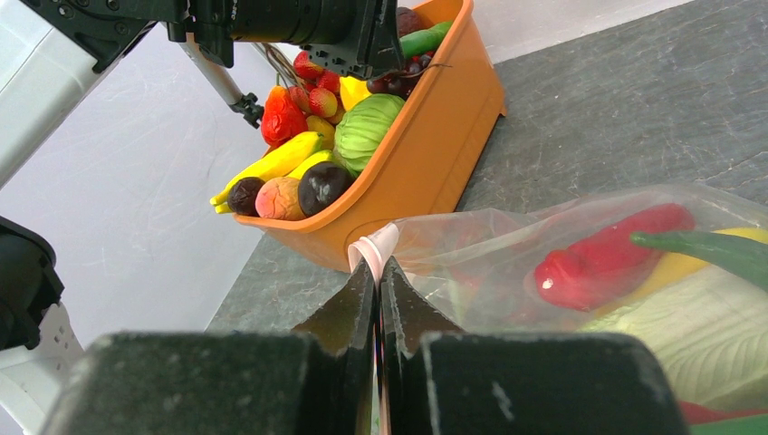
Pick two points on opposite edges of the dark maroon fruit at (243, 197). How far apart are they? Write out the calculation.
Physical span ≈ 4.4 cm
Edge pixels: (241, 214), (247, 178)
Apparent span = √((247 − 241)² + (214 − 178)²) = 36 px
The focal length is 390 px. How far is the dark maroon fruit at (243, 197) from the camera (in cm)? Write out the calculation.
Distance = focal length × physical span / apparent span = 390 × 4.4 / 36 = 47.7 cm
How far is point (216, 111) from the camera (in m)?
0.83
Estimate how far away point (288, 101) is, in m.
0.49
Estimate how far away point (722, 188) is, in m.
0.33
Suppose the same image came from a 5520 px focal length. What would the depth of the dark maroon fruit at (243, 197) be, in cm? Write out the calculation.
Distance = focal length × physical span / apparent span = 5520 × 4.4 / 36 = 674.7 cm
